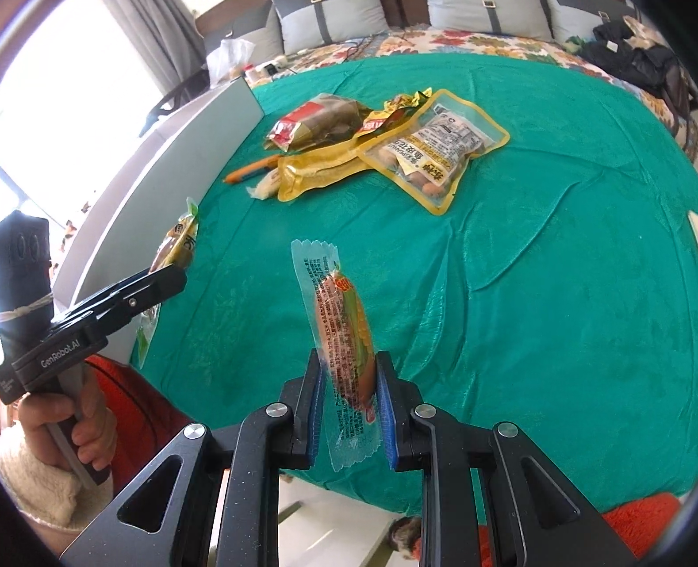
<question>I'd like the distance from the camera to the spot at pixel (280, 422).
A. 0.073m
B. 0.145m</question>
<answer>A</answer>
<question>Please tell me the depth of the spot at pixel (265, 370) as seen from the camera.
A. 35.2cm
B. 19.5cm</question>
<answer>B</answer>
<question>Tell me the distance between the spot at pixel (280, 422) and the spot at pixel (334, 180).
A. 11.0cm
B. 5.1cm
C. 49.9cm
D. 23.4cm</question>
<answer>D</answer>
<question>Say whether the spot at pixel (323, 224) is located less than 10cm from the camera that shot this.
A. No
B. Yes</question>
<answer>A</answer>
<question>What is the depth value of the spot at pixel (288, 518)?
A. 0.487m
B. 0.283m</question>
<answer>A</answer>
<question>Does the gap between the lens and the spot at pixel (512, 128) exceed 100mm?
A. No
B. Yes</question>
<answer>B</answer>
